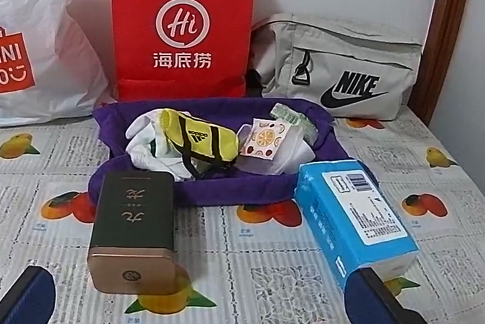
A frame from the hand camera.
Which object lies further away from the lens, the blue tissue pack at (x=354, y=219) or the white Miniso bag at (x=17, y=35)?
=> the white Miniso bag
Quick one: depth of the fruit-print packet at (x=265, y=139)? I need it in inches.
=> 20.0 inches
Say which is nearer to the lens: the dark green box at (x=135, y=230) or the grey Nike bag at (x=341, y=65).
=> the dark green box
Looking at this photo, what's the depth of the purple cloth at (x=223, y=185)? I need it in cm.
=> 43.5 centimetres
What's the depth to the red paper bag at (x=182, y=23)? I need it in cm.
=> 55.0 centimetres
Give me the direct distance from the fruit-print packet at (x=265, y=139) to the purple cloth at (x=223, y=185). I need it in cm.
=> 11.6 centimetres
